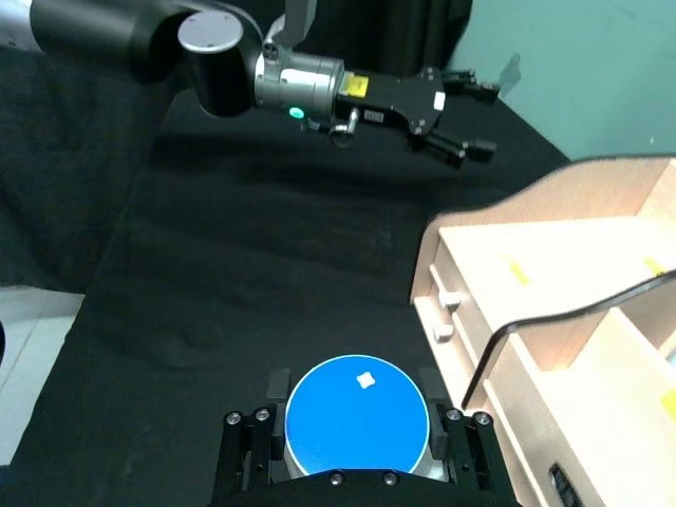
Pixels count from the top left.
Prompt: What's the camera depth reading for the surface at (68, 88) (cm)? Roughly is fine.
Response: around 81 centimetres

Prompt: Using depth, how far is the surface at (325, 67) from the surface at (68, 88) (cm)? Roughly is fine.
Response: around 70 centimetres

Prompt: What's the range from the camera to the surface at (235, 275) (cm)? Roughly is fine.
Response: around 39 centimetres

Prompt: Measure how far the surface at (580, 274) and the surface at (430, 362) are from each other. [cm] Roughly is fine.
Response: around 13 centimetres

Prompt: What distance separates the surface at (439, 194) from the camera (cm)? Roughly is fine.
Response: around 51 centimetres

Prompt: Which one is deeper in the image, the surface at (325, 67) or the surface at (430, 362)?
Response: the surface at (325, 67)

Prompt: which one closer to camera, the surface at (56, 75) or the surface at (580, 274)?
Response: the surface at (580, 274)

